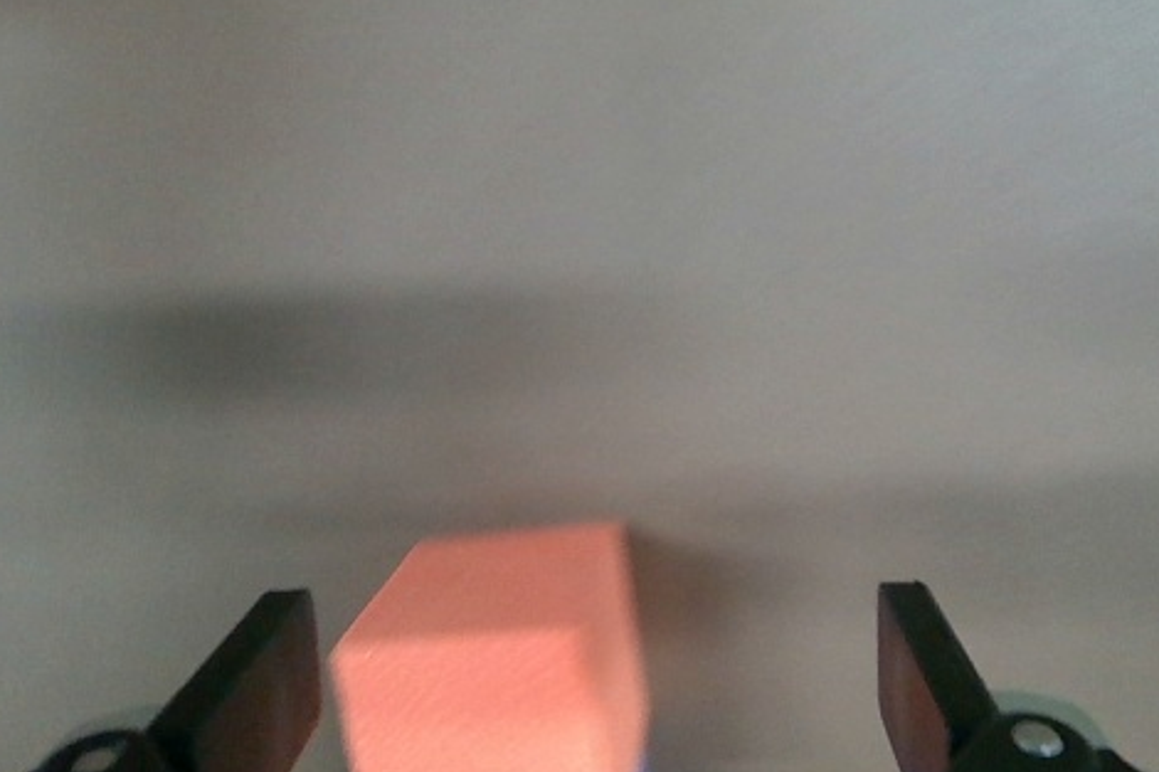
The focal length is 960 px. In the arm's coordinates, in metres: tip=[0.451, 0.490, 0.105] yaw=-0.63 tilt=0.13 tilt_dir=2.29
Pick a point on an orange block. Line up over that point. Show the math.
Orange block: pixel (501, 681)
Where the gripper would land: (670, 429)
Error right in the image ≈ -0.028 m
Error up in the image ≈ -0.034 m
Image right, in the arm's axes = (cos(yaw), sin(yaw)) = (cos(-0.63), sin(-0.63)) = (0.808, -0.589)
Image up, in the arm's axes = (-sin(yaw), cos(yaw)) = (0.589, 0.808)
Move = error right × image right + error up × image up = -0.028 × (0.808, -0.589) + (-0.034) × (0.589, 0.808) = (-0.043, -0.011) m
New position = tip + move = (0.451, 0.490) + (-0.043, -0.011) = (0.408, 0.479) m
Distance to move = √((-0.043)² + (-0.011)²) = 0.044 m
Lined up before the move (within 0.02 m)? 0.044 ≥ 0.02, so no
